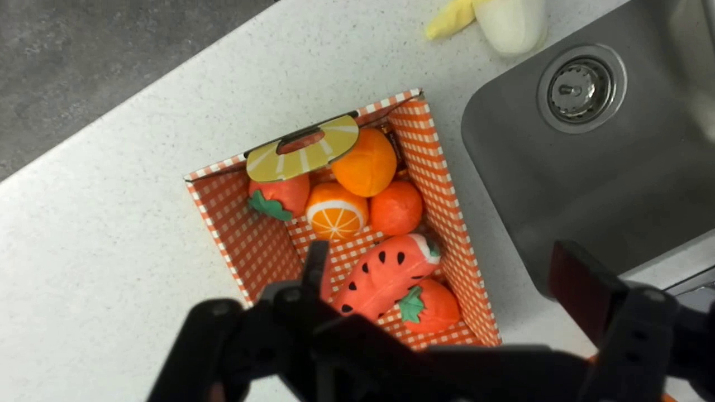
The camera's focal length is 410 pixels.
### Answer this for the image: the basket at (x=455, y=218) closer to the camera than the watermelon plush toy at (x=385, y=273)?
yes

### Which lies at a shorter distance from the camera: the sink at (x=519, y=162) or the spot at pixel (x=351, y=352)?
the spot at pixel (x=351, y=352)

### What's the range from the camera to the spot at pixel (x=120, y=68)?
123.3 centimetres

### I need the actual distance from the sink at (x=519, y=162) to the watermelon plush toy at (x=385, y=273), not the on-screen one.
17.3 centimetres

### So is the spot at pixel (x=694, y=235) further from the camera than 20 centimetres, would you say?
yes

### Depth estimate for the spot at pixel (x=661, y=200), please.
42.2 centimetres

